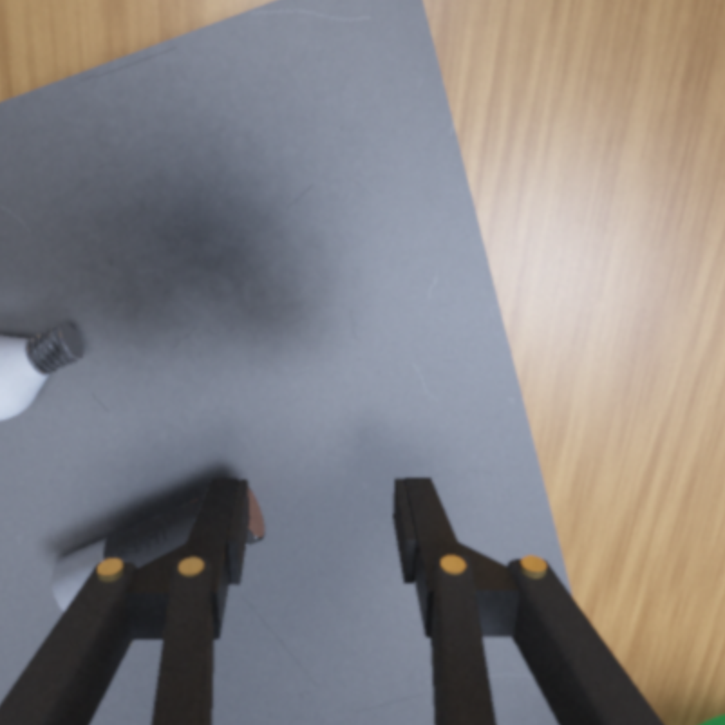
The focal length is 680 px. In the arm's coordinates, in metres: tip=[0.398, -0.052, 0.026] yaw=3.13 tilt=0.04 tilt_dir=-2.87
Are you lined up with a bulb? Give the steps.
Bulb: pixel (8, 371)
Where the gripper would land: (313, 380)
Gap right in the image ≈ -0.086 m
Gap up in the image ≈ 0.015 m
Image right, in the arm's axes = (cos(yaw), sin(yaw)) = (cos(3.13), sin(3.13)) = (-1.000, 0.012)
Image up, in the arm's axes = (-sin(yaw), cos(yaw)) = (-0.012, -1.000)
Move = gap right × image right + gap up × image up = -0.086 × (-1.000, 0.012) + 0.015 × (-0.012, -1.000) = (0.086, -0.016) m
Target = tip + move = (0.398, -0.052) + (0.086, -0.016) = (0.484, -0.068) m
Distance to move = √(0.086² + (-0.016)²) = 0.087 m
Lined up (within 0.02 m)? 0.087 ≥ 0.02, so no
